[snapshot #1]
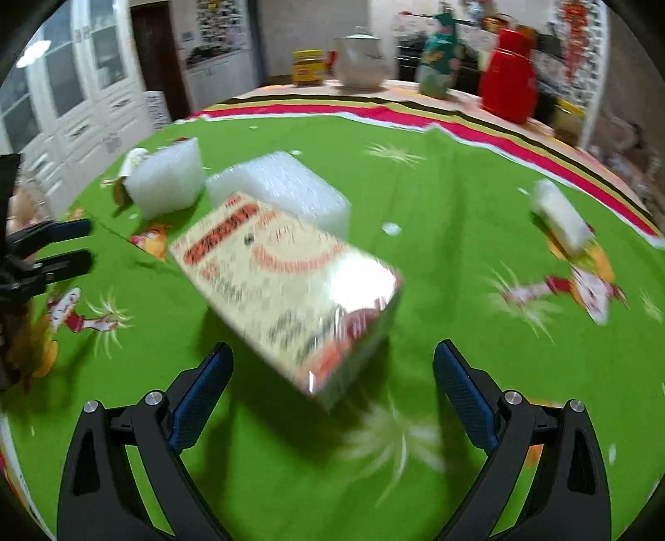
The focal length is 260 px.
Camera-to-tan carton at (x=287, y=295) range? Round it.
Approx. 8 cm.
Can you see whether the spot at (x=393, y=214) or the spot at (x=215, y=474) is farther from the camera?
The spot at (x=393, y=214).
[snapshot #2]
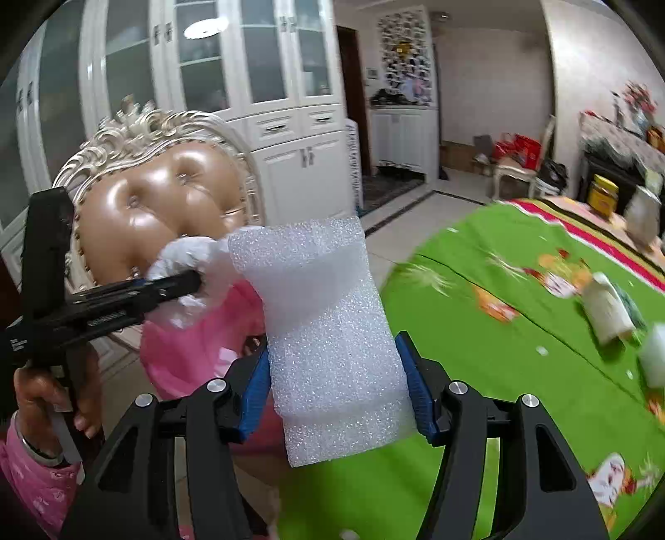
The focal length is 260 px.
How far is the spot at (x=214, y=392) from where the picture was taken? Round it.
Approx. 7 cm.
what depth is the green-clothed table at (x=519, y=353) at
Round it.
Approx. 19 cm.
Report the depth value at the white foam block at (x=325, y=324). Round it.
Approx. 10 cm.
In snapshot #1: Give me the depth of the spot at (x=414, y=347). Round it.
Approx. 12 cm.
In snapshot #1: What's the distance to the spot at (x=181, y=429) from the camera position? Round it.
Approx. 6 cm.
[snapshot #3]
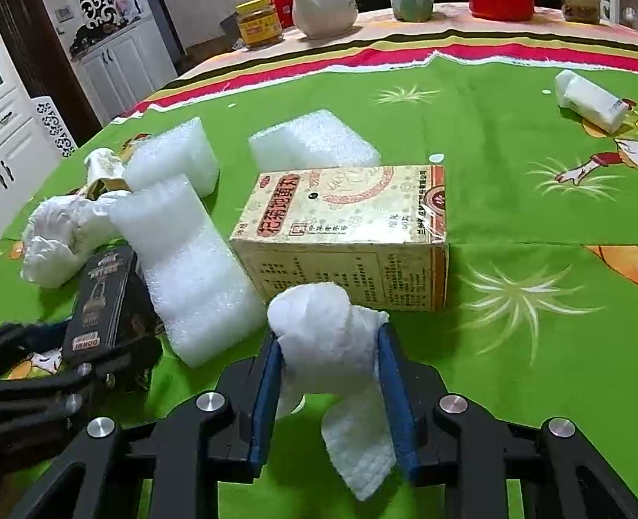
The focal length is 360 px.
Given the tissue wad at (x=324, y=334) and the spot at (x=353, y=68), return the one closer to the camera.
The tissue wad at (x=324, y=334).
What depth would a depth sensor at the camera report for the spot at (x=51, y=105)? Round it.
Approx. 169 cm.
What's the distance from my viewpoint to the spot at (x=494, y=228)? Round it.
Approx. 19 cm.
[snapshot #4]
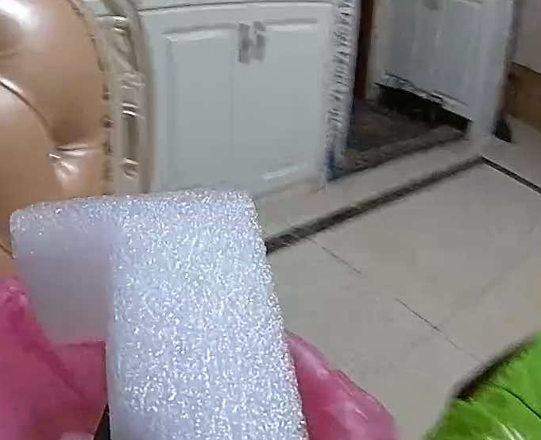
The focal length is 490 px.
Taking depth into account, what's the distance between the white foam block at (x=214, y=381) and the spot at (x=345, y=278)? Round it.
Approx. 157 cm.
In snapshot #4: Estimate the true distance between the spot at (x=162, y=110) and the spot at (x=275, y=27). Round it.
Approx. 49 cm.
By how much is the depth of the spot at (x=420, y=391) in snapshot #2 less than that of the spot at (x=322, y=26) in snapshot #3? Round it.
50 cm.
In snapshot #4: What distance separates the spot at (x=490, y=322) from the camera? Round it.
Approx. 150 cm.
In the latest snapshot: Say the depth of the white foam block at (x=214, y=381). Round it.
Approx. 8 cm.
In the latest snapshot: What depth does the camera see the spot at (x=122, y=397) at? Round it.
Approx. 8 cm.
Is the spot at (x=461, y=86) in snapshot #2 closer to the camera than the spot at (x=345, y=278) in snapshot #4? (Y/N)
N.
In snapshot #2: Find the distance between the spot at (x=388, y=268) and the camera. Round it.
Approx. 163 cm.
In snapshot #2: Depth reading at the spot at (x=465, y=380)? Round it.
Approx. 19 cm.
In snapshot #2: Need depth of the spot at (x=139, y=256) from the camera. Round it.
Approx. 37 cm.
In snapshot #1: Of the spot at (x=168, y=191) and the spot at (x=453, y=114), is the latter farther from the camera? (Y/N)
Y.
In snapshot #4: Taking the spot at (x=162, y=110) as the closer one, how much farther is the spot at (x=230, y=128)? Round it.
Approx. 22 cm.
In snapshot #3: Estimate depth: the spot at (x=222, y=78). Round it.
Approx. 58 cm.
